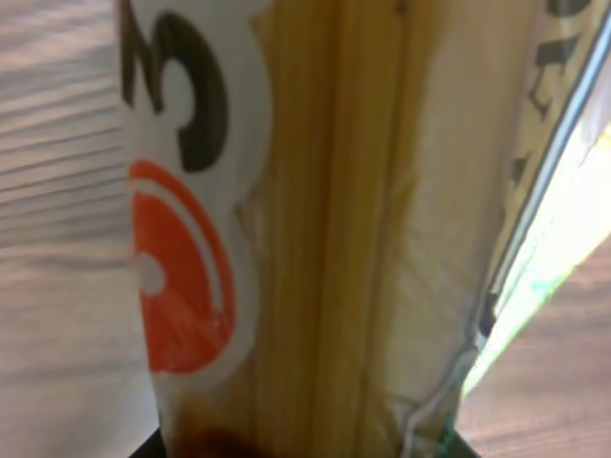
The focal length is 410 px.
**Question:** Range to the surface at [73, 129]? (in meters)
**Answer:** 0.164 m

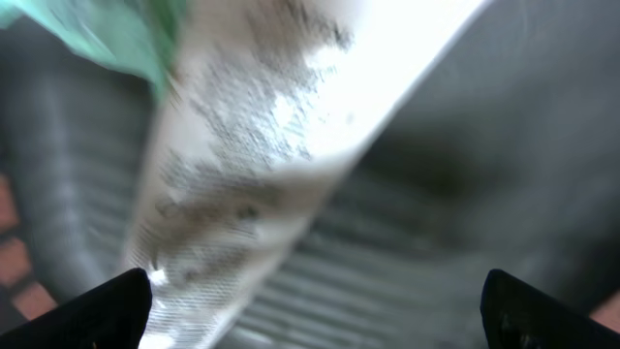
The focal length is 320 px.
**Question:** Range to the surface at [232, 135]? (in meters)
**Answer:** 0.087 m

